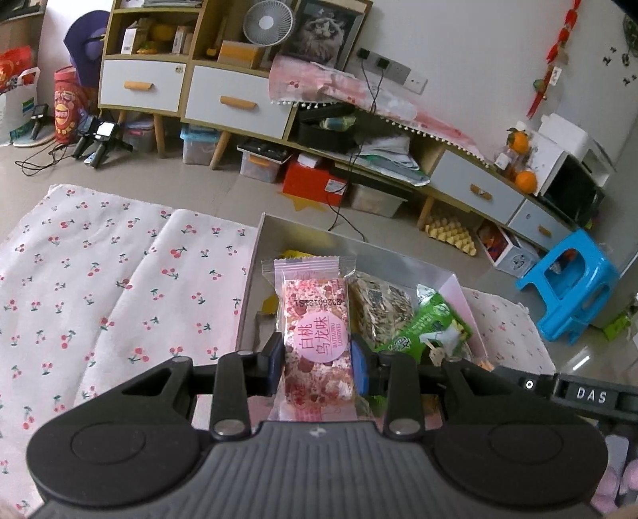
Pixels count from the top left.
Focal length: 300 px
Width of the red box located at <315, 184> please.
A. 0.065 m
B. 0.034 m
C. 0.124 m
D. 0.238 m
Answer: C. 0.124 m
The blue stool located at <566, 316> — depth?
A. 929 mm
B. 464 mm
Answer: A. 929 mm
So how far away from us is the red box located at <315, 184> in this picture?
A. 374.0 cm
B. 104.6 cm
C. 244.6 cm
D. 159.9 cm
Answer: B. 104.6 cm
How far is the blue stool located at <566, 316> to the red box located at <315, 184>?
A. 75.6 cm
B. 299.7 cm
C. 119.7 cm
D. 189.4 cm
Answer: C. 119.7 cm
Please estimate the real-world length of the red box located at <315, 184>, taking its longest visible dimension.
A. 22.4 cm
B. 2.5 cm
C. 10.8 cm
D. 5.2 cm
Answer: A. 22.4 cm
